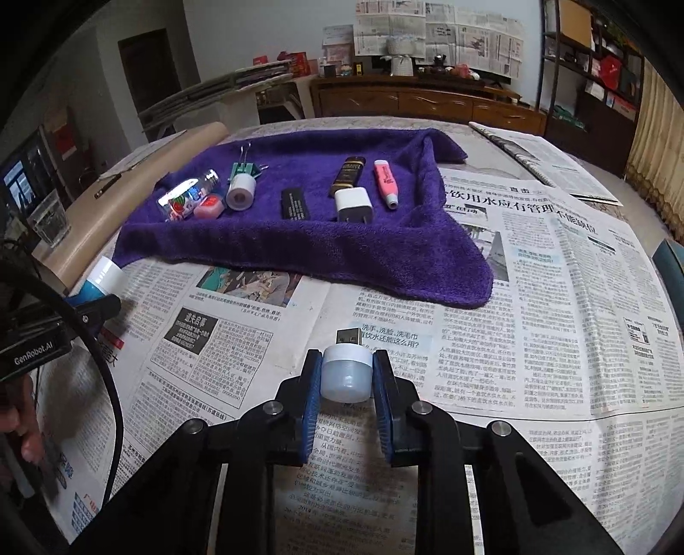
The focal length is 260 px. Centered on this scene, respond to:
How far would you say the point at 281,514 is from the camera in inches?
3.61

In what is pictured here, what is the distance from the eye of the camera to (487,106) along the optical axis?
135.8 cm

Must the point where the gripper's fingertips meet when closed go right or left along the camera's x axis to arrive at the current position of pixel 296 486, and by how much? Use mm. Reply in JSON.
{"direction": "left", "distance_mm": 26}

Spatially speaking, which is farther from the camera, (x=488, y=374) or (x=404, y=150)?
(x=404, y=150)

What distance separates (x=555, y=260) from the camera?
0.561 feet

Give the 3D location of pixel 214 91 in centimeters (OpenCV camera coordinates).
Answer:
(-68.0, -103.3, 93.6)

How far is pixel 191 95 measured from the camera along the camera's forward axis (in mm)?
950

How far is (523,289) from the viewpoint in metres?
0.160

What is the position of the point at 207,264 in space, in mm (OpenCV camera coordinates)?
(-122, -24, 208)

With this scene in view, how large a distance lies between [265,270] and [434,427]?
0.542 ft

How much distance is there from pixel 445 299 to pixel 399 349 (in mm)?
44

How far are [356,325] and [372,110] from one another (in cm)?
206.4

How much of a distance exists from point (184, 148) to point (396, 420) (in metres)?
0.589

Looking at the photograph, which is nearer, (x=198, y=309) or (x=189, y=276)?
(x=198, y=309)

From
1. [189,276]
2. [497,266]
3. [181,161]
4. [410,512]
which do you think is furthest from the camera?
[181,161]

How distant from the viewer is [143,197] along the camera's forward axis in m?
0.343

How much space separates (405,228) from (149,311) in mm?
215

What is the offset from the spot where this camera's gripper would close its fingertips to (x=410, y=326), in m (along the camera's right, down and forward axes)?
(0.037, -0.016, 0.024)

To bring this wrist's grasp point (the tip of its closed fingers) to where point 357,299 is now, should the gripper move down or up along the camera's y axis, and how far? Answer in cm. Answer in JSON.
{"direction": "up", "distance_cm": 3.2}

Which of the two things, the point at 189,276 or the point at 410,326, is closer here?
the point at 410,326

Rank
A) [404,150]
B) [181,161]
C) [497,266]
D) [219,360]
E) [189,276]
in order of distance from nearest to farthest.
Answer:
[219,360] < [497,266] < [189,276] < [404,150] < [181,161]

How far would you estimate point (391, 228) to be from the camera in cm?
15.1

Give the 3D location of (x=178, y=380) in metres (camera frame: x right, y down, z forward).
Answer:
(-0.111, 0.058, 0.141)

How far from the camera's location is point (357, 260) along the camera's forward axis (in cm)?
16.4

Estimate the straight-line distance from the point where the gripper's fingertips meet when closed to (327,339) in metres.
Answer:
0.028

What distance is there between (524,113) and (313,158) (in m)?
2.023

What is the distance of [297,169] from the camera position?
0.961 feet
